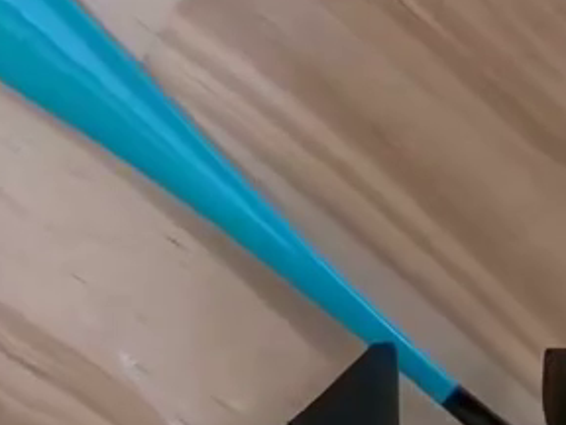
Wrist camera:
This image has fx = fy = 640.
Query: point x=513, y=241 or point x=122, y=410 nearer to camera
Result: Point x=513, y=241, it seems.
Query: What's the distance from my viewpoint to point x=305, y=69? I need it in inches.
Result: About 4.2 inches.
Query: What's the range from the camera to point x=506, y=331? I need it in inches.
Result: It's 4.2 inches away.
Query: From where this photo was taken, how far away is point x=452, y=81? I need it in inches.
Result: Looks like 4.0 inches.
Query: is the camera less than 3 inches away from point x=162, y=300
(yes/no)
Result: No.
